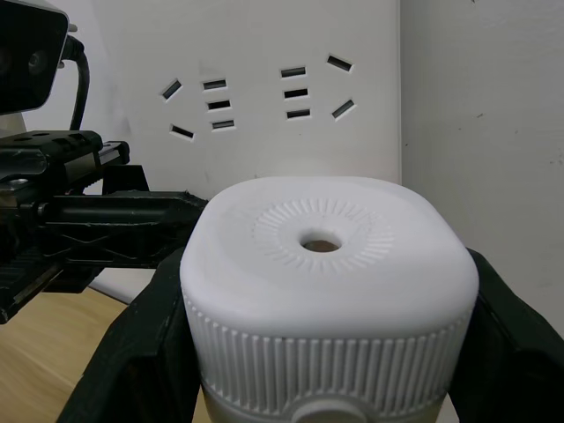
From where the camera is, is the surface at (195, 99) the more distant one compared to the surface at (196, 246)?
Yes
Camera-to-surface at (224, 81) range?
10.2 cm
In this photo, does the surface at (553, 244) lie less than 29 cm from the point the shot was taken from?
Yes
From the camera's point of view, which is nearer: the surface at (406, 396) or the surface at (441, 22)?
The surface at (406, 396)
